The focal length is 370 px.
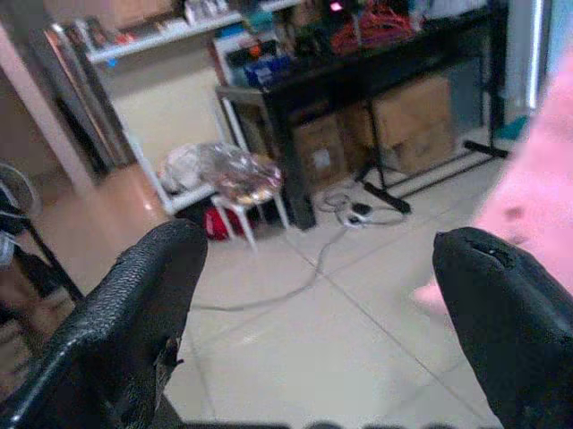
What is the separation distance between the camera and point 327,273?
1432 millimetres

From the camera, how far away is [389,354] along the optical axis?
1.06m

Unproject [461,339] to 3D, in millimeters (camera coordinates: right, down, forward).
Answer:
(43, 32, 92)

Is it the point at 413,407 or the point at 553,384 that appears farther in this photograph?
the point at 413,407

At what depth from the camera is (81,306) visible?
0.210ft

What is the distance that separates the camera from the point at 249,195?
5.164ft

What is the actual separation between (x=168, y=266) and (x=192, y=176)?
1.83m

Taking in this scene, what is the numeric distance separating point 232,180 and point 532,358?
153.4 cm

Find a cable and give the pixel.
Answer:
(304, 288)

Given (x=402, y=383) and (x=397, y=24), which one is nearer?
(x=402, y=383)

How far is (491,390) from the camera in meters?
0.08

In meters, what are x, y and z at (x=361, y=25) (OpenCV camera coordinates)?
(0.274, -0.751, 1.447)

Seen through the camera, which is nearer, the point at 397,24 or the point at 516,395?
the point at 516,395

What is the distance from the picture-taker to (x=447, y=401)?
3.033ft

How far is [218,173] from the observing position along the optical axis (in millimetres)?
1571

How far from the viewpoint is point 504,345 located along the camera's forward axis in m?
0.07

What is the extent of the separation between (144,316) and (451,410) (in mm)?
1048
